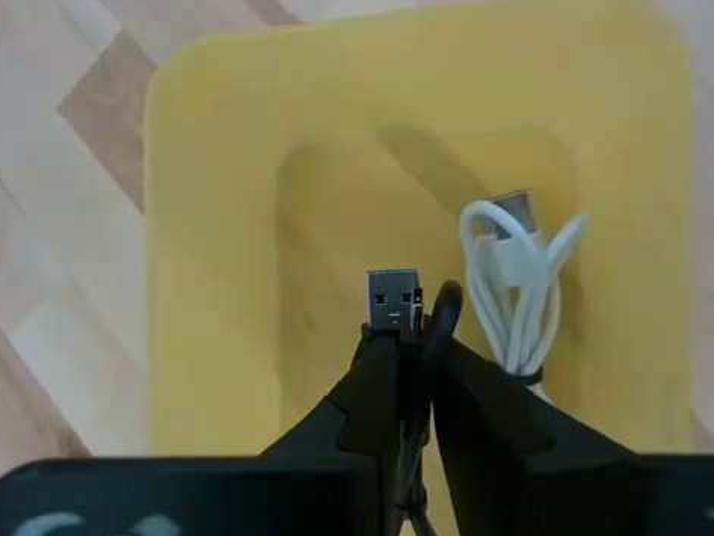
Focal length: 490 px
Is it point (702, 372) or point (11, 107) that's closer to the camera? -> Point (702, 372).
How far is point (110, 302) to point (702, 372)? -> That's roughly 9.1in.
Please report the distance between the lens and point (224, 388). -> About 8.0in.
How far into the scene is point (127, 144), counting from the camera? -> 8.3in.
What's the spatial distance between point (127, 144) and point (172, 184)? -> Around 1.1in, point to point.
